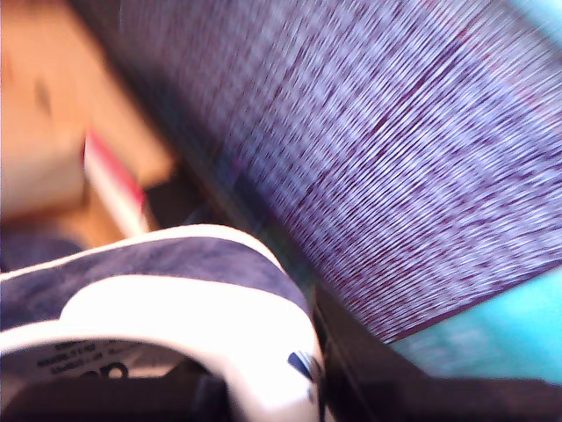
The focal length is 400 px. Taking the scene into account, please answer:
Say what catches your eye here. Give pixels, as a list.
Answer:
- shoe (159, 273)

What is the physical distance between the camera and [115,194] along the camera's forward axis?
0.334 metres

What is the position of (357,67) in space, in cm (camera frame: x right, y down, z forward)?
(3.8, -7.7, 21.4)

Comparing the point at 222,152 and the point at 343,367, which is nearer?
the point at 343,367

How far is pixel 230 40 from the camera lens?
26.4 centimetres

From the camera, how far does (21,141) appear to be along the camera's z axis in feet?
0.968

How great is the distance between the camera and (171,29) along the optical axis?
0.296m

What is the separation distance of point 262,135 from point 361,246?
0.338 ft

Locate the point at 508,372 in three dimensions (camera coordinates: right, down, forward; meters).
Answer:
(0.130, 0.094, 0.234)

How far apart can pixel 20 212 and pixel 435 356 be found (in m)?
0.347

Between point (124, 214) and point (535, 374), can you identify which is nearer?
point (535, 374)

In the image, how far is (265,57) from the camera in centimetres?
25.1

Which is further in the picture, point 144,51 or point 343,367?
point 144,51

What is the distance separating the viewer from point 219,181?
0.339 m

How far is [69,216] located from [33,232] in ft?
0.166

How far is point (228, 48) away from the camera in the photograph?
26.8 centimetres

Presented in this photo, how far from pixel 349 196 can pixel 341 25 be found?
3.90 inches

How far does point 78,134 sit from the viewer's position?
321 millimetres
